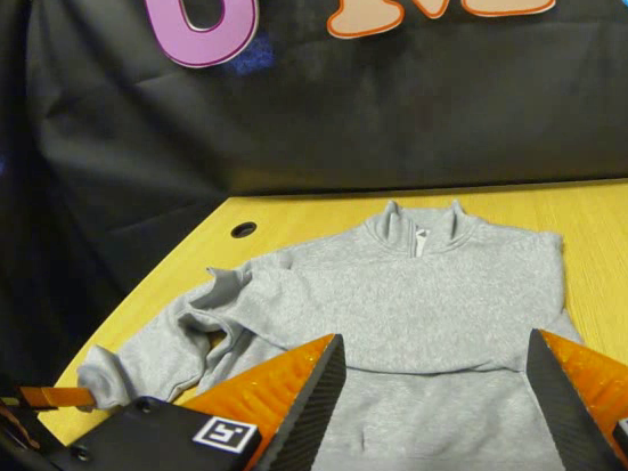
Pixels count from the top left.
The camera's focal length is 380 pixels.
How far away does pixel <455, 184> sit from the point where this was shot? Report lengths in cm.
59.3
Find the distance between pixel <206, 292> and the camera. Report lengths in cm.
47.9
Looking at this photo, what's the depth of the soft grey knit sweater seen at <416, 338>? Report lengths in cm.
36.2
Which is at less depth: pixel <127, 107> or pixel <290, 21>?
pixel <290, 21>
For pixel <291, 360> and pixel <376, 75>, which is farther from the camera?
pixel <376, 75>
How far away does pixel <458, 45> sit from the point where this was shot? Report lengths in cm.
45.2
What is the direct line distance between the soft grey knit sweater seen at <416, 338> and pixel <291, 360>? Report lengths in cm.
26.1
